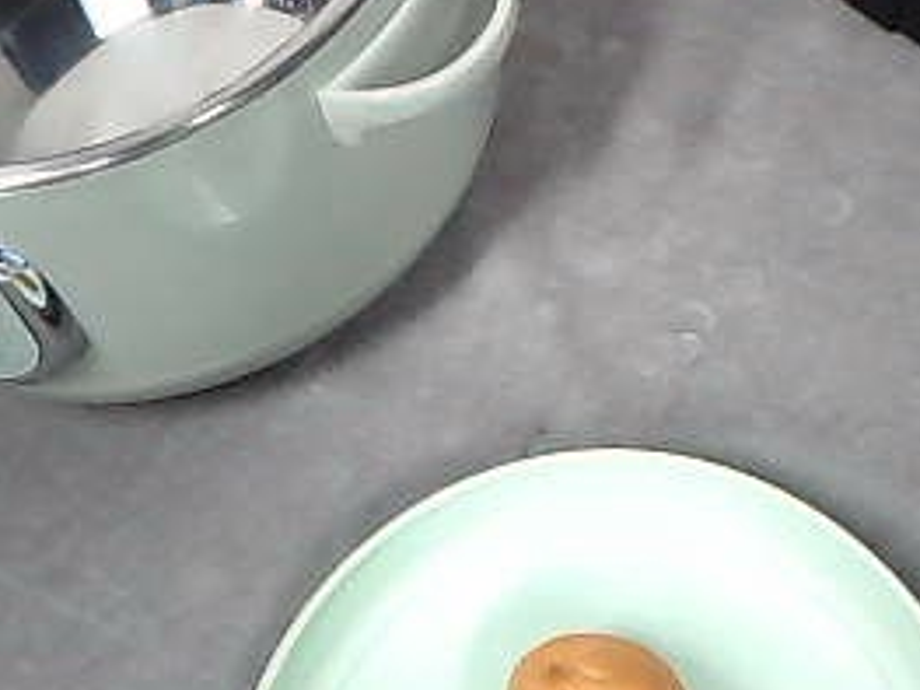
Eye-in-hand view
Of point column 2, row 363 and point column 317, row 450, point column 2, row 363 is higher.
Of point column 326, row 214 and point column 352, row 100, point column 352, row 100 is higher.
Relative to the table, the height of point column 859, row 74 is 0.0 inches.
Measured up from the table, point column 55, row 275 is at 3.9 inches.
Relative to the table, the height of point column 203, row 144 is 5.0 inches.
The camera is 17.5 inches above the table.
